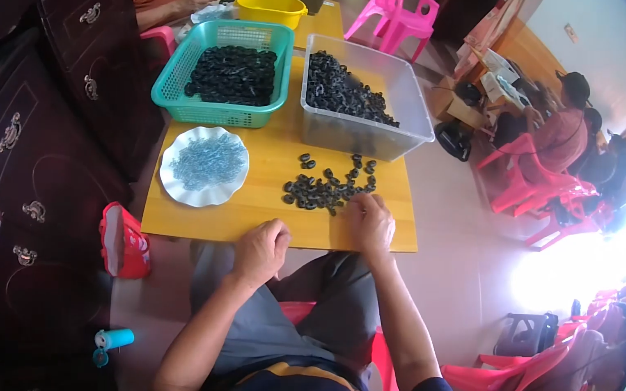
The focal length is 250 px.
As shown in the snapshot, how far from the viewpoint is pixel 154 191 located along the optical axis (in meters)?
0.45

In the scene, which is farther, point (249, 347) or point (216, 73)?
point (216, 73)

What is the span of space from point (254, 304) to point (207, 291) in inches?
4.16

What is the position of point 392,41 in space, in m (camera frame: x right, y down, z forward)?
(0.516, -0.986, 1.347)

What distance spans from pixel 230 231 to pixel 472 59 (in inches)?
84.07

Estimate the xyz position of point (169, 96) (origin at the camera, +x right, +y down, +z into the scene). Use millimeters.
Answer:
(-333, -240, 497)

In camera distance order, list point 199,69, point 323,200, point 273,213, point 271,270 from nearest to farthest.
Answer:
point 271,270 → point 273,213 → point 323,200 → point 199,69

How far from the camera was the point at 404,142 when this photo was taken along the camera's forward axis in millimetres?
576

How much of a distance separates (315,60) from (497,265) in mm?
1427

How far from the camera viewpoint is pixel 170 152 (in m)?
0.47

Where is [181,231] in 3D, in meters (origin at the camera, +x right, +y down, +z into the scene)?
(-0.249, 0.067, 0.433)

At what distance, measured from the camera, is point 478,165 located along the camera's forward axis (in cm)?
144.8

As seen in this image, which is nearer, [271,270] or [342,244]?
[271,270]

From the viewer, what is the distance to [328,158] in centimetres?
57.7

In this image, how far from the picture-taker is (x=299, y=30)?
0.78 meters

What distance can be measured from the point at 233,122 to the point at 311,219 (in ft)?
0.89

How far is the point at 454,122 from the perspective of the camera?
4.780ft

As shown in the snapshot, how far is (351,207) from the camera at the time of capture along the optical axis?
0.51m

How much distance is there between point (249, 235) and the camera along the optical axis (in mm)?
400

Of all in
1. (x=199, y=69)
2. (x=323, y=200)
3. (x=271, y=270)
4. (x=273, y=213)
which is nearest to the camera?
(x=271, y=270)

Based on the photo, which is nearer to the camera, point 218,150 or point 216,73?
point 218,150

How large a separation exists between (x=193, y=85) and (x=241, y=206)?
1.204ft

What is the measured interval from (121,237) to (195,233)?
2.038 ft
